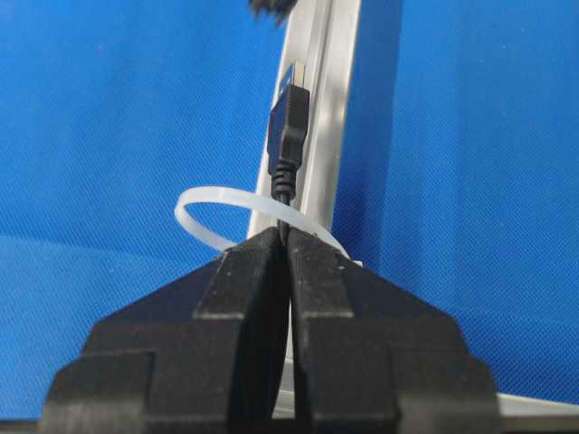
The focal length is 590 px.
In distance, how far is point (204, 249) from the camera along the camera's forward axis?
23.5 centimetres

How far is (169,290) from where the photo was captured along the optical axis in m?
0.096

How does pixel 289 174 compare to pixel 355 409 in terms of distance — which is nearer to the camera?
pixel 355 409

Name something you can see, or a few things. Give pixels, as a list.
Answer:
- wire (288, 136)

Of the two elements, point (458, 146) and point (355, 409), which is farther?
point (458, 146)

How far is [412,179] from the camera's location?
0.253 meters

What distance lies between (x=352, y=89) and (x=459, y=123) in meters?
0.051

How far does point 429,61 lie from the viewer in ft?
0.908

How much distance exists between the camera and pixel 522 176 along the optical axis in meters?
0.256

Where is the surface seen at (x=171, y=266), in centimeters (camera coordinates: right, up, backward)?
(-4.5, -1.6, -23.2)

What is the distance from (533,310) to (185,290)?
178 millimetres

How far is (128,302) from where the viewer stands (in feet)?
0.738

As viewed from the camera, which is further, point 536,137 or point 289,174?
point 536,137

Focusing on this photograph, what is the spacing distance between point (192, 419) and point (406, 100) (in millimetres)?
230

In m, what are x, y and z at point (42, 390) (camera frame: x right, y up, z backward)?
(-0.087, -0.059, -0.210)

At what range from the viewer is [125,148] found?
251 mm

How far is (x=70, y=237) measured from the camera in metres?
0.234

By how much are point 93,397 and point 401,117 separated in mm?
224
